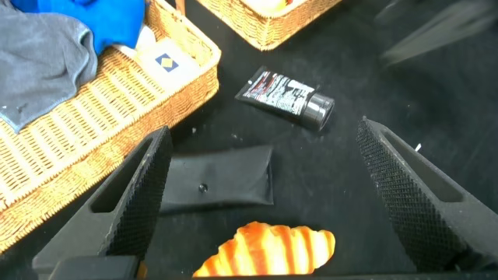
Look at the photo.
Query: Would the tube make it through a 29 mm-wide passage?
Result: no
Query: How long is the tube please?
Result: 130 mm
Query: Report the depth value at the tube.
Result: 340 mm
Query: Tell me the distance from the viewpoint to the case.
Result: 282 mm
